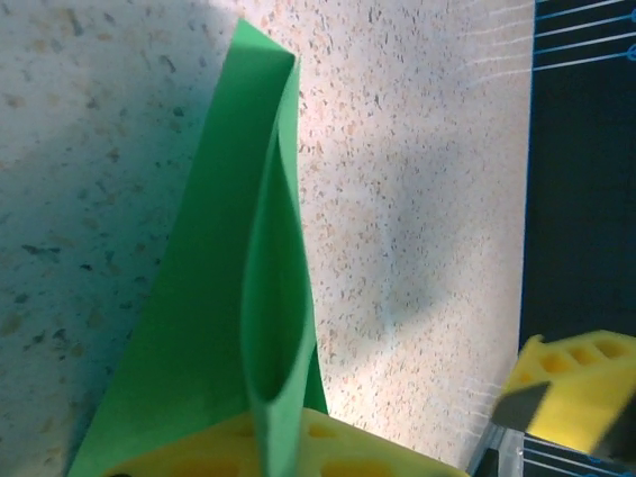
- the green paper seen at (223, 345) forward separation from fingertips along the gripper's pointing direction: 2.1 centimetres
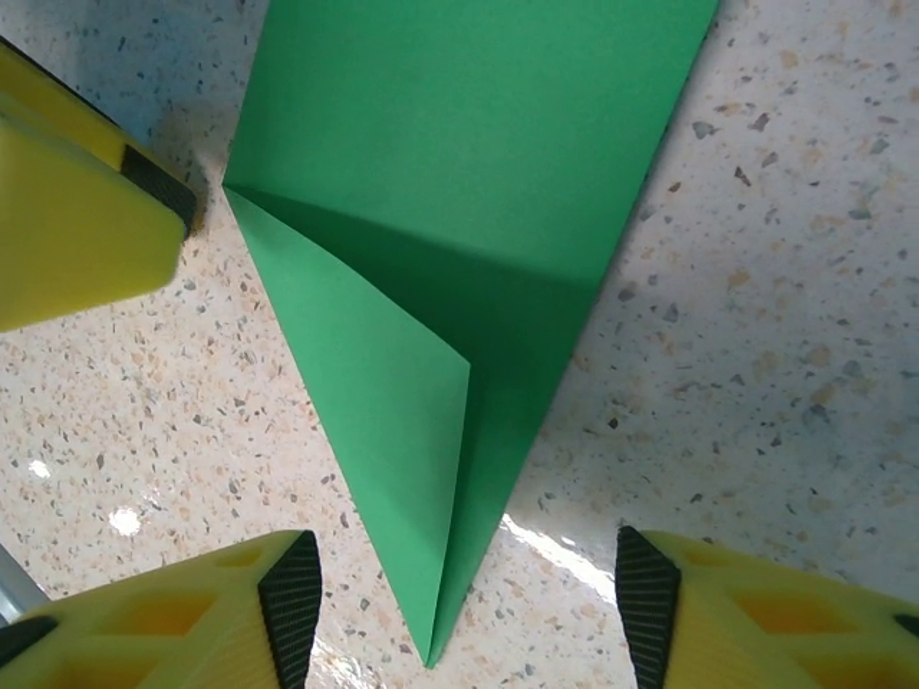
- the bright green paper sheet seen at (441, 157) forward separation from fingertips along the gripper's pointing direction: 6.4 centimetres
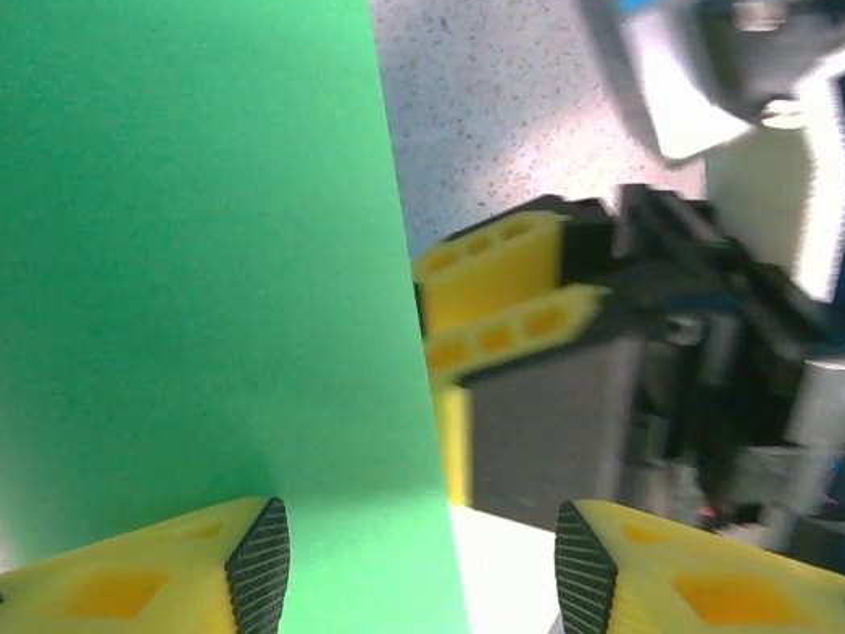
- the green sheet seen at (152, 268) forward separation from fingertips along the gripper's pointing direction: 0.6 centimetres
